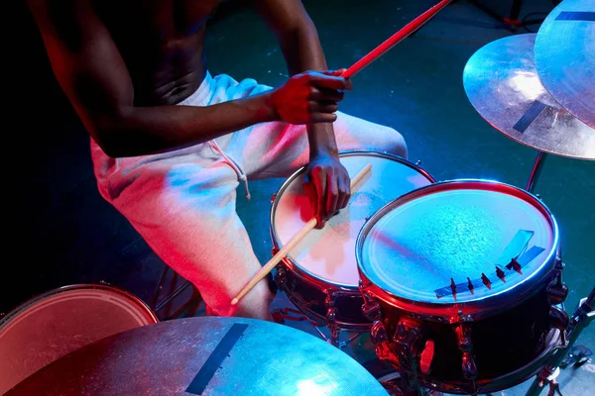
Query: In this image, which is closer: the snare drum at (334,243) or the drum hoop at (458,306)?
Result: the drum hoop
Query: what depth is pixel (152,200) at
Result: 4.9 ft
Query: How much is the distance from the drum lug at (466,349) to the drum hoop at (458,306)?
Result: 0.2 ft
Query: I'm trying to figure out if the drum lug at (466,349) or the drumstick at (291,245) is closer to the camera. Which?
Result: the drum lug
